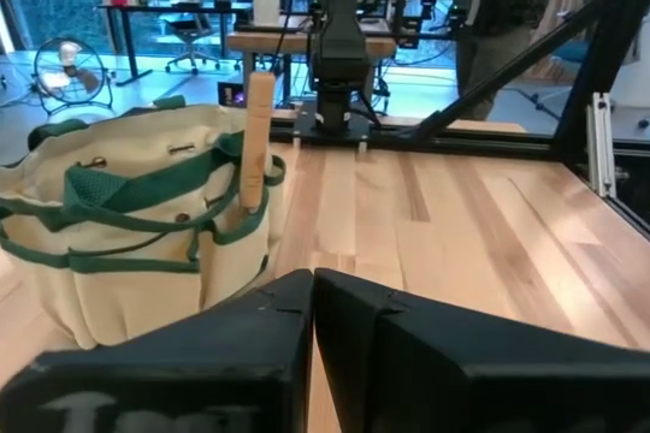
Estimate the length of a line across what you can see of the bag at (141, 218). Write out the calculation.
Actual size ≈ 20.3 cm
Endpoints: (7, 252), (283, 184)
Size in pixels = √((283 - 7)² + (252 - 184)²) = 284 px
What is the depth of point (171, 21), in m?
3.939
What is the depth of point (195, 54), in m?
4.006
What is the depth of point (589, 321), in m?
0.324
